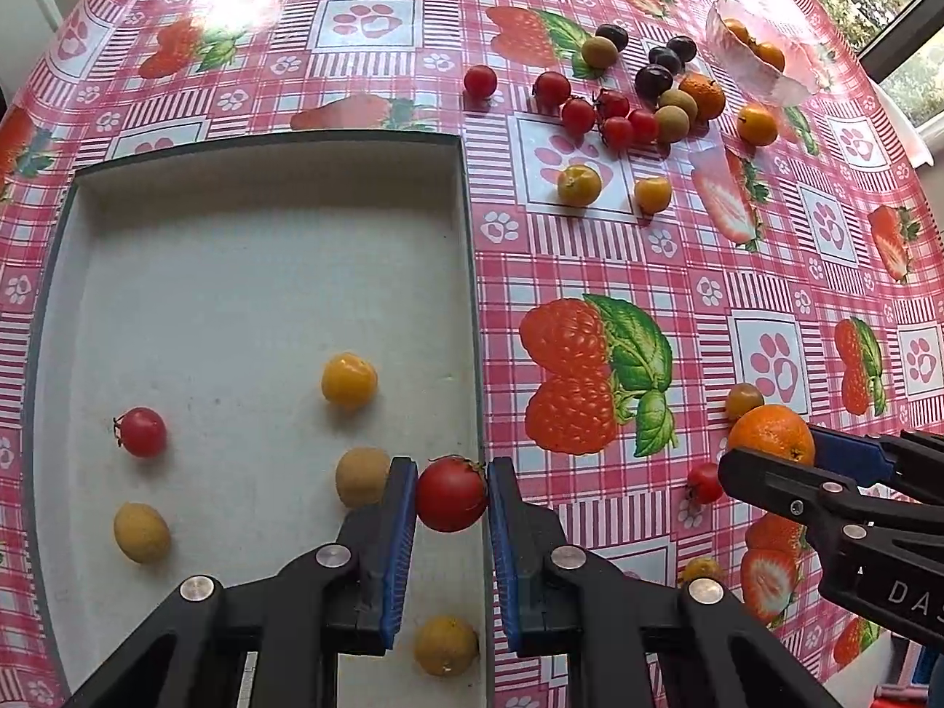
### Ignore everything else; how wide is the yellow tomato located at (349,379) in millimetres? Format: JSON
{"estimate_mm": 23}

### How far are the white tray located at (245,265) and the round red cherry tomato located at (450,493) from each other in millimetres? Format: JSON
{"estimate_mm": 151}

